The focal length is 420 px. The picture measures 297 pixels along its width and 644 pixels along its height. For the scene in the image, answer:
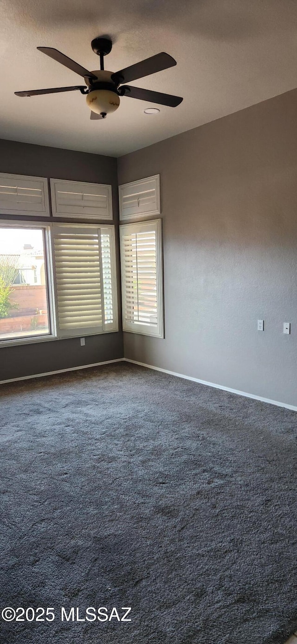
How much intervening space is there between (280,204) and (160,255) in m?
1.76

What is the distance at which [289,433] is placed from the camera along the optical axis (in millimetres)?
3418

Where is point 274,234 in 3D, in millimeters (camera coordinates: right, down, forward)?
(1160, -811, 3885)

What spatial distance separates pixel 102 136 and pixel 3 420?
3.25 m

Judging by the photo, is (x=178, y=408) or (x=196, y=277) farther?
(x=196, y=277)

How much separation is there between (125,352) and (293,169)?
3.45 m

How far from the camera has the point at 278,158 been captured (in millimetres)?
3791

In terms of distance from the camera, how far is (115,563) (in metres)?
1.99

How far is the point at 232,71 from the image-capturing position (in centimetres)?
324

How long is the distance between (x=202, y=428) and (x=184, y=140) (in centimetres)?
317

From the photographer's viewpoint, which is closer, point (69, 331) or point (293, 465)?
point (293, 465)

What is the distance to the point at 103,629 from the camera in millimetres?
1628

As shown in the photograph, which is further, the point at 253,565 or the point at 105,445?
the point at 105,445

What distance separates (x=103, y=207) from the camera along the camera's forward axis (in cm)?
569

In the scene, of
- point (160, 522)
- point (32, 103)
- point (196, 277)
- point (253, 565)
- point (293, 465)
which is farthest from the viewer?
point (196, 277)

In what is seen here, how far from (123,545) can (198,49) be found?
3.14m

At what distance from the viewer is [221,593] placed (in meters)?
1.78

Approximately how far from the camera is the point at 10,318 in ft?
16.9

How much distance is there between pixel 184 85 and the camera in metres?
3.47

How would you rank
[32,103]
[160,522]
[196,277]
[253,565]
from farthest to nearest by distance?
[196,277]
[32,103]
[160,522]
[253,565]

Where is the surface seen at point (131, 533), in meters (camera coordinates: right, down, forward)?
(-0.09, 1.11, 2.21)

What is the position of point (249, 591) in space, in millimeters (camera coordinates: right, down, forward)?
(431, 1145, 1788)

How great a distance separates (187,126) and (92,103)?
2.17m
